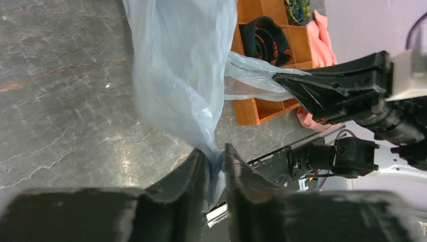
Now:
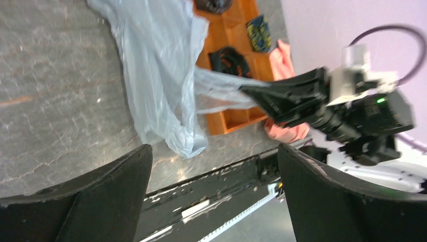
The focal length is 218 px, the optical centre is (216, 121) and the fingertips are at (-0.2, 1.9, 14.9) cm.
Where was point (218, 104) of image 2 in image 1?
[249, 91]
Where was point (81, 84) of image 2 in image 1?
[86, 66]
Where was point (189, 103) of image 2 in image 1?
[218, 93]
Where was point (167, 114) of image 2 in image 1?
[191, 110]
